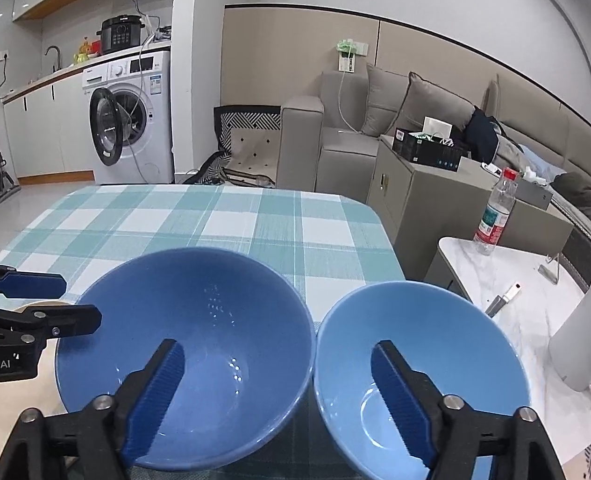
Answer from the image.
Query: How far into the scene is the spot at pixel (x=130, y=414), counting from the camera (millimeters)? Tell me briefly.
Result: 57 mm from the camera.
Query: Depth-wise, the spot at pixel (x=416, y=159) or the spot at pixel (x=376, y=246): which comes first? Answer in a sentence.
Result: That's the spot at pixel (x=376, y=246).
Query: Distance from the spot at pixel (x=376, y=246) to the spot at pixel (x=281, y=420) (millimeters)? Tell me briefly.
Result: Roughly 346 mm in a straight line.
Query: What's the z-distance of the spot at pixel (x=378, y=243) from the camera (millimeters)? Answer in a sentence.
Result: It's about 437 mm away.
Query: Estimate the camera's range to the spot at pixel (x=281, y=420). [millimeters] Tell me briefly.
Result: 116 mm.
